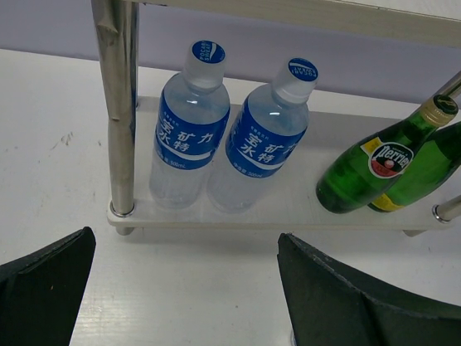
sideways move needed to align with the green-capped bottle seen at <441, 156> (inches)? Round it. Roughly 11 inches to the right.
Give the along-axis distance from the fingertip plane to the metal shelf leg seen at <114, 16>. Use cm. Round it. The metal shelf leg seen at <114, 16> is 10 centimetres ahead.
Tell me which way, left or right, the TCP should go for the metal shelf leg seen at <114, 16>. Left, judging by the image.
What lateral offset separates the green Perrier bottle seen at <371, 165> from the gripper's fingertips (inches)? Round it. From here, 8 inches to the right.
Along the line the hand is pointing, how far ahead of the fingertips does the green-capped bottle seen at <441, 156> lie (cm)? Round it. The green-capped bottle seen at <441, 156>: 19 centimetres.
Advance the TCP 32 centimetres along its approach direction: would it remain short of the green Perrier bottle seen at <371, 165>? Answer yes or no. no
